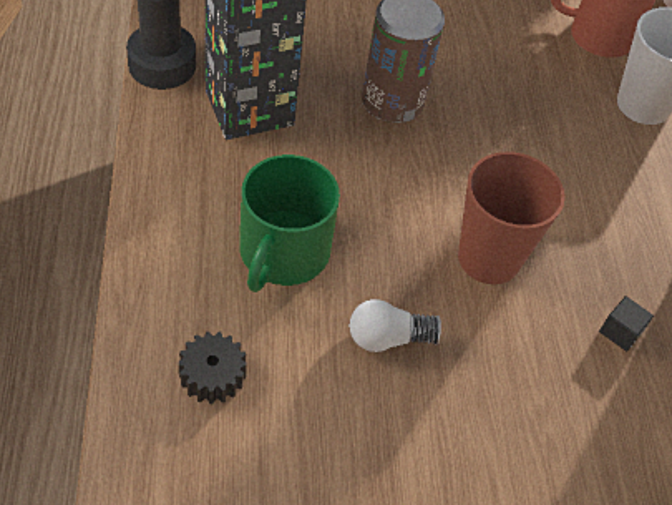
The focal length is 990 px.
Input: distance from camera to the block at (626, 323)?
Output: Close to 86.3 centimeters.
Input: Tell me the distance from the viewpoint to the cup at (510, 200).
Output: The depth is 90.2 centimeters.
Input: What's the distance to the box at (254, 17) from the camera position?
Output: Somewhere near 85.8 centimeters.
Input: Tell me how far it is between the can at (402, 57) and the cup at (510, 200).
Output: Around 17.0 centimeters.
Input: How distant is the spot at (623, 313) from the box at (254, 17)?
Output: Roughly 41.2 centimeters.
